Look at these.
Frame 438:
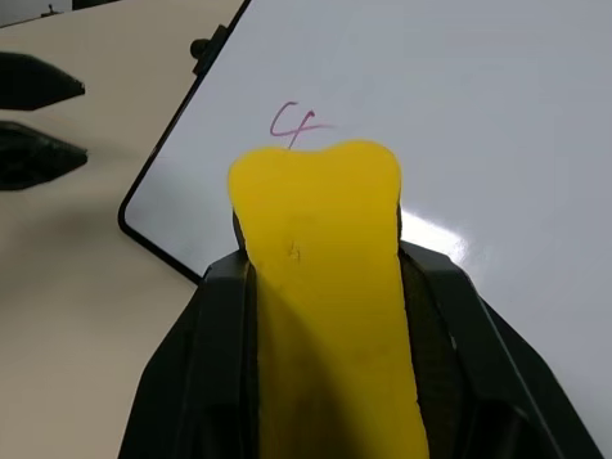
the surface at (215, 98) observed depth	27.5 centimeters
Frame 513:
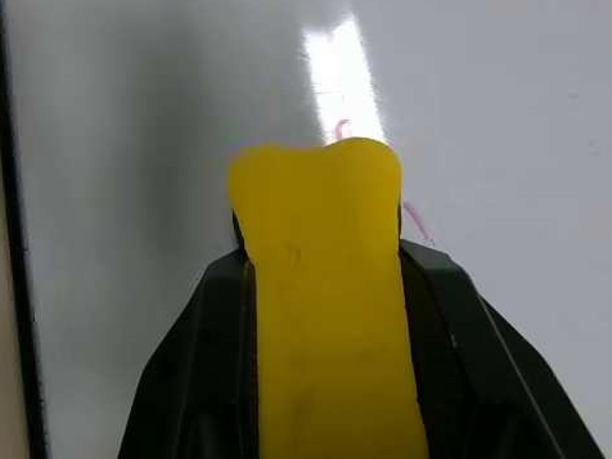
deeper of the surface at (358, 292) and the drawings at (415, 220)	the drawings at (415, 220)
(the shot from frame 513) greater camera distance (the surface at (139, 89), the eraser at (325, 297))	the surface at (139, 89)
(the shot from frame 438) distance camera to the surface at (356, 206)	9.4 centimeters
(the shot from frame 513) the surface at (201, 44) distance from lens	12.7 centimeters
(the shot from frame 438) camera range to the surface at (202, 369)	6.5 centimeters
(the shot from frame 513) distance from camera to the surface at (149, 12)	12.7 centimeters
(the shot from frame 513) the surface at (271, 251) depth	8.7 centimeters
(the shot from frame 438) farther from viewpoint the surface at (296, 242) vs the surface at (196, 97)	the surface at (196, 97)
